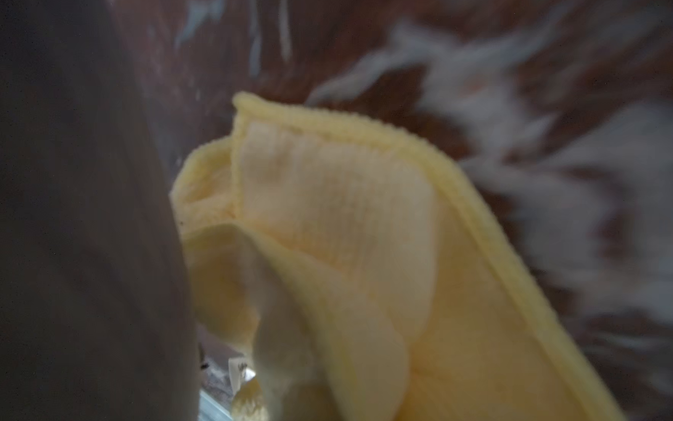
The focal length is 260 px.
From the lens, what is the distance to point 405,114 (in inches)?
2.08

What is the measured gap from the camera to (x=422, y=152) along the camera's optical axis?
5.3 cm

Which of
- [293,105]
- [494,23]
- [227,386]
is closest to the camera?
[494,23]

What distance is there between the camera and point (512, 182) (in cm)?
5.0

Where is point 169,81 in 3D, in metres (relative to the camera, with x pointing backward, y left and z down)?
(-0.076, 0.051, -0.037)

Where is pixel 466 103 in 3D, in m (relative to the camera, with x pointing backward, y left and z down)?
(-0.047, -0.023, -0.018)

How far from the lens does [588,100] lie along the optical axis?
0.04 m

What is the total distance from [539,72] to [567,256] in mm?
32

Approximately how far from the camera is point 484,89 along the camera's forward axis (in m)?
0.05

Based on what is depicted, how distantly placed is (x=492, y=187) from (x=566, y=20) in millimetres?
25

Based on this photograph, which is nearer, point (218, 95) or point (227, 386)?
point (218, 95)

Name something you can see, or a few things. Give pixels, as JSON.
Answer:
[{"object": "folded yellow cloth", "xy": [359, 266]}]

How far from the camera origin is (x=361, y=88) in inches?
2.13

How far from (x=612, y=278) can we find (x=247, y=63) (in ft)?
0.28

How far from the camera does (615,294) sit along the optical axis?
51 mm

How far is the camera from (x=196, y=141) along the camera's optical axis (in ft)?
0.27
